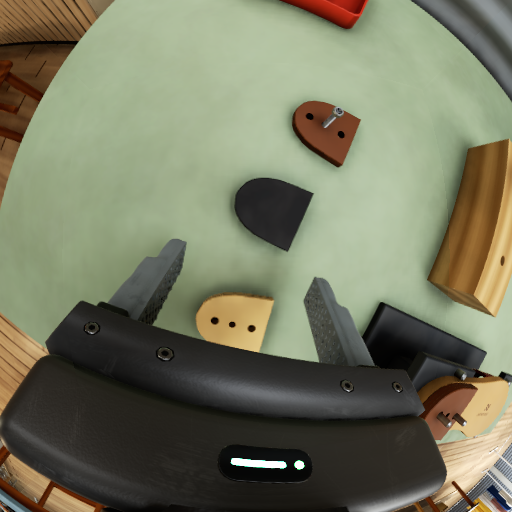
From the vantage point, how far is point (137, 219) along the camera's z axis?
7.63 inches

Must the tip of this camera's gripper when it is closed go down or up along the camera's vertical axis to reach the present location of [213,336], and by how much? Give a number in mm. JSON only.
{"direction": "down", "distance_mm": 59}

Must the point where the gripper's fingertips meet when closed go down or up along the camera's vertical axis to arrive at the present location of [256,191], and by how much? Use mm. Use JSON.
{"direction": "up", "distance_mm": 60}

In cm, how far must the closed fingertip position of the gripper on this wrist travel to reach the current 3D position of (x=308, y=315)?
4.5

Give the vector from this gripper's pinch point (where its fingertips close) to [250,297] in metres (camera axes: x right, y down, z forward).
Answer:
(0.000, 0.024, 0.049)

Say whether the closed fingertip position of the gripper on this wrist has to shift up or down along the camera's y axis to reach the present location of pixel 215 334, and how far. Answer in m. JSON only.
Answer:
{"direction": "down", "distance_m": 0.057}

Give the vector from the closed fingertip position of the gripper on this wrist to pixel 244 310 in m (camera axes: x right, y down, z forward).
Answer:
(-0.005, 0.035, 0.049)

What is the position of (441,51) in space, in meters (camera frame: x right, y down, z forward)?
(0.272, -0.300, 0.196)

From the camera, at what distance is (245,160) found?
0.20 metres

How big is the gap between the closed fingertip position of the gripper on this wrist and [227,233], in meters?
0.06

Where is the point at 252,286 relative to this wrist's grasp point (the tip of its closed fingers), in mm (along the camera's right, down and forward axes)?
(2, 16, 59)

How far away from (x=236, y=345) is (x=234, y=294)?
0.152ft

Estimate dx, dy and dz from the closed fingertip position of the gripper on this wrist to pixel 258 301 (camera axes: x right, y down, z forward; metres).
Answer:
(0.007, 0.027, 0.049)

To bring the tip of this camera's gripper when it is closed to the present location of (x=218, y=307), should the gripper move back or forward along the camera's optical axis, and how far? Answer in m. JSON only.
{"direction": "forward", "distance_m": 0.047}

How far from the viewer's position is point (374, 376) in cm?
6.6

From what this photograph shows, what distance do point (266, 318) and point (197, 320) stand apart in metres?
0.06

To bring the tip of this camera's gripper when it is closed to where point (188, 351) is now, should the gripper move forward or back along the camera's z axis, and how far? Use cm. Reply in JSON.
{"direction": "back", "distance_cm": 9.5}

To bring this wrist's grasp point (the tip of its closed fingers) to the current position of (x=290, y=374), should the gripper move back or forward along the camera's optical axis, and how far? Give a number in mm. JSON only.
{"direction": "back", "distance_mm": 92}

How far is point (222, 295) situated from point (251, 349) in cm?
5.6

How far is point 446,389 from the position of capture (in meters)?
0.13
